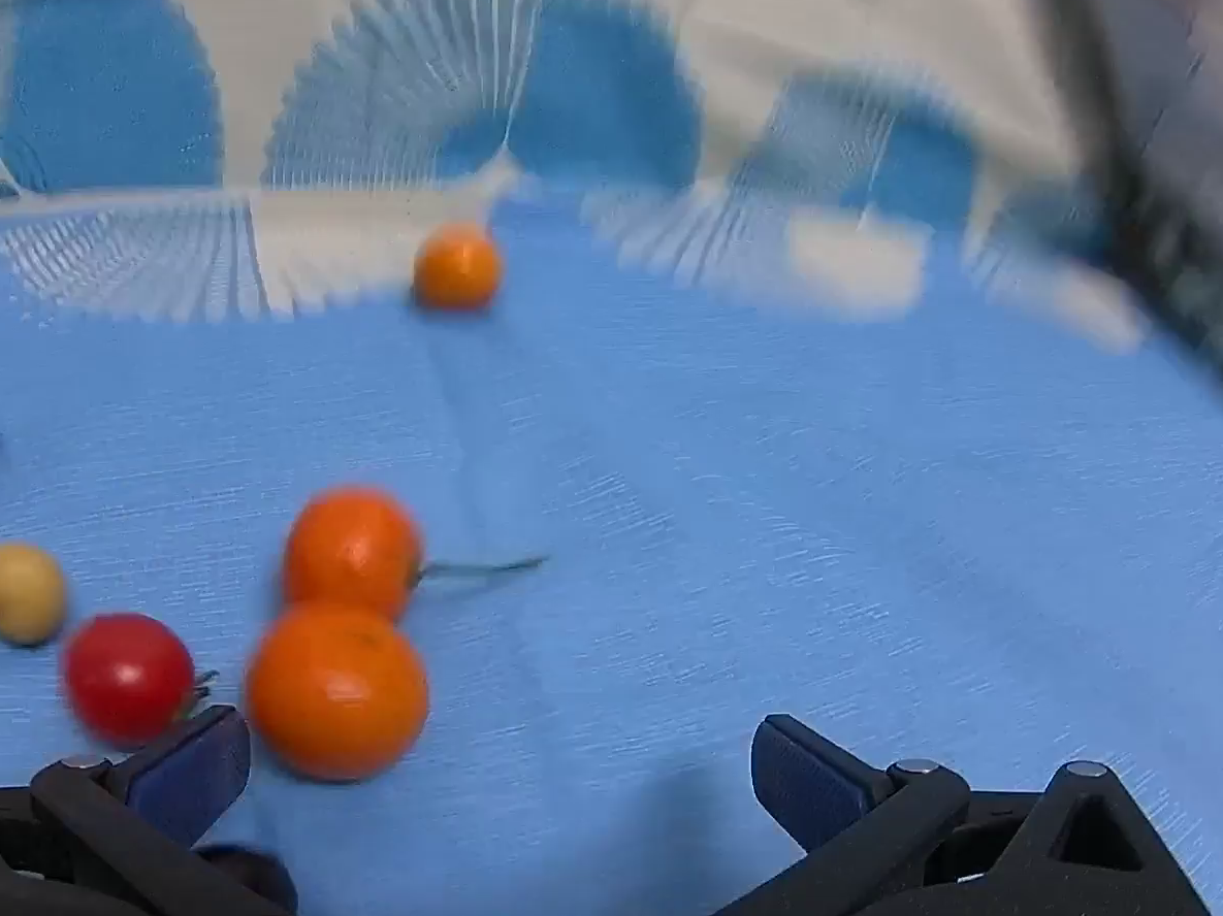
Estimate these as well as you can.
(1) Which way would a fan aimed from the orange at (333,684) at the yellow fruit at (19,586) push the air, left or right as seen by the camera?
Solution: left
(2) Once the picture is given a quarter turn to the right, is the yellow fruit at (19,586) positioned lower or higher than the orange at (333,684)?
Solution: higher
